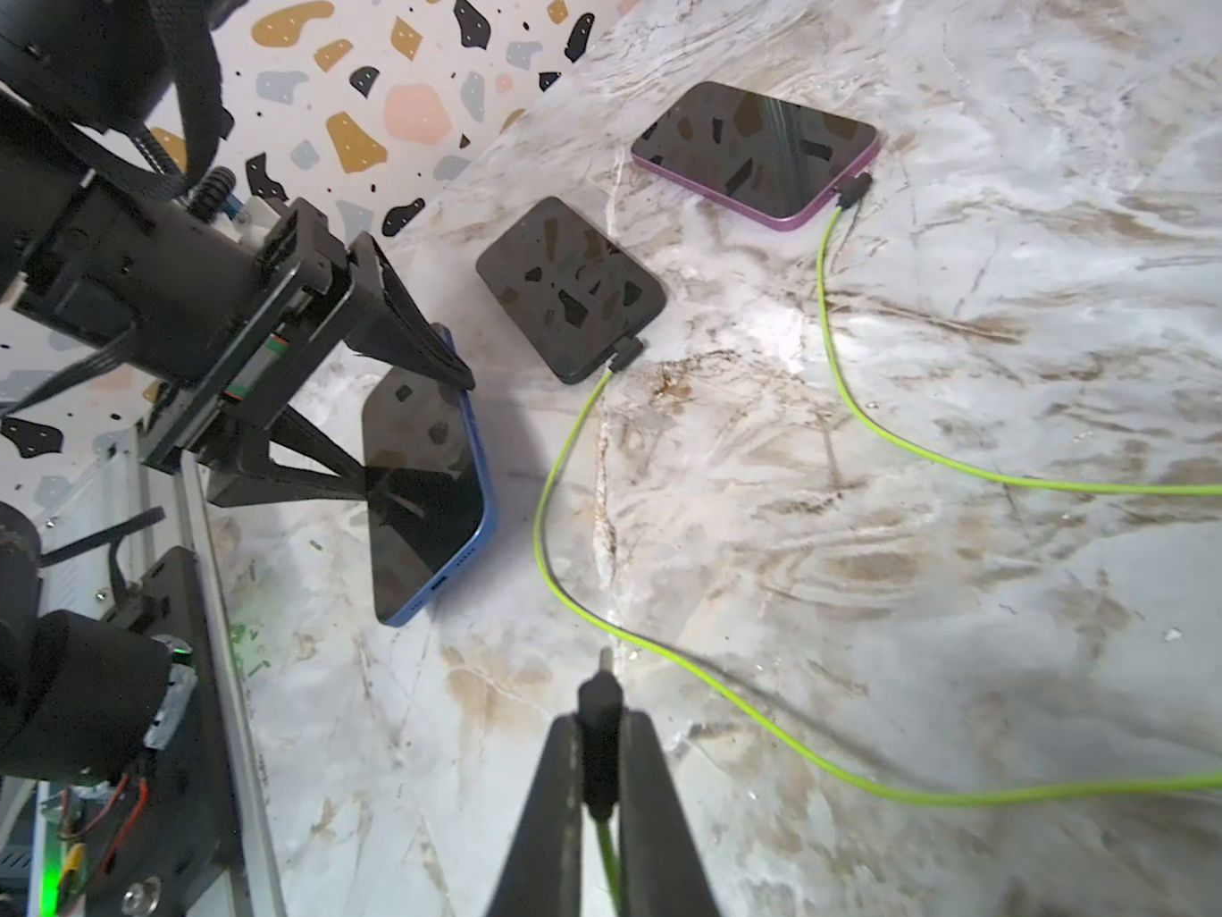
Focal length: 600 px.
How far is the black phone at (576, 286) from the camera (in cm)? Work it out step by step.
Actual size ~ 7.2 cm
Opposite edges: (525, 338), (618, 246)
Size in pixels = sqrt((618 - 525)**2 + (338 - 246)**2) = 131 px
Depth = focal length * actual size / size in pixels = 600 * 7.2 / 131 = 33.0 cm
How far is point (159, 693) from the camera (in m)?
0.288
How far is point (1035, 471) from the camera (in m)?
0.194
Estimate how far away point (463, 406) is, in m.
0.283
